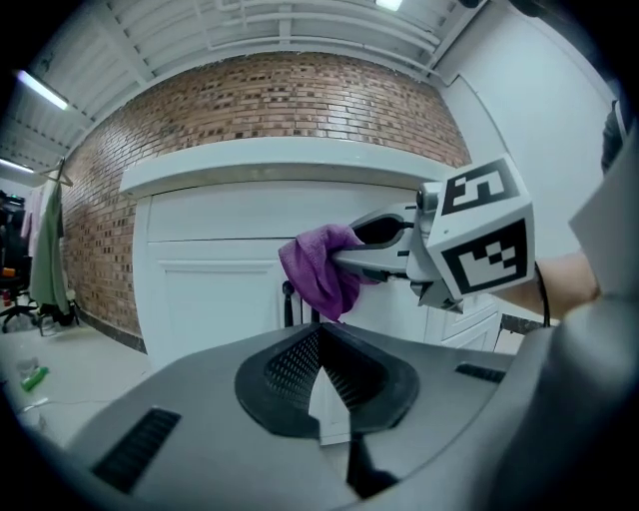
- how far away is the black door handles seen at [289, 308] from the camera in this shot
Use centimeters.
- 19.5 cm.
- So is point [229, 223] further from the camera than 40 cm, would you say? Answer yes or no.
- no
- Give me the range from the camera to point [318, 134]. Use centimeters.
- It's 70.4 cm away.
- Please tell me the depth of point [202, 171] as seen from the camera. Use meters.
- About 0.165 m.
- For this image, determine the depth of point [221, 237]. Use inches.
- 8.1 in.
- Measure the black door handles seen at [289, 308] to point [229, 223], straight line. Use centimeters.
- roughly 15.6 cm
